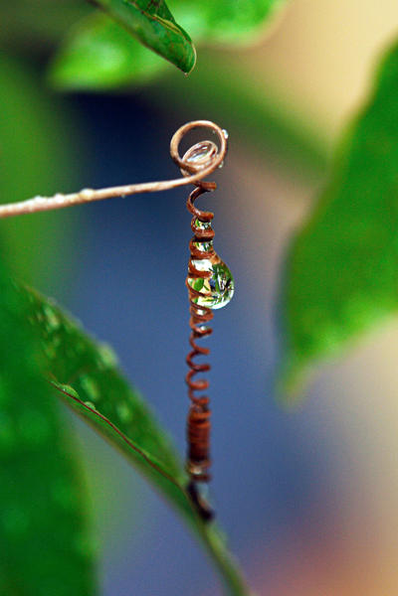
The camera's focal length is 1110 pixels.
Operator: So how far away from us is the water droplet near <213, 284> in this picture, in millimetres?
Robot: 89
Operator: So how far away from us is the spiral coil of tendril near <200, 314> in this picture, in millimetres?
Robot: 92
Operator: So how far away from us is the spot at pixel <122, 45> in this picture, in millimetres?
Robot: 126
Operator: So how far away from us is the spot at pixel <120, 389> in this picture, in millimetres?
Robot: 94
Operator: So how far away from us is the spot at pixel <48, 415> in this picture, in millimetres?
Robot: 67
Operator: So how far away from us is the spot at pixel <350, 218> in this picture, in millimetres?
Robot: 111
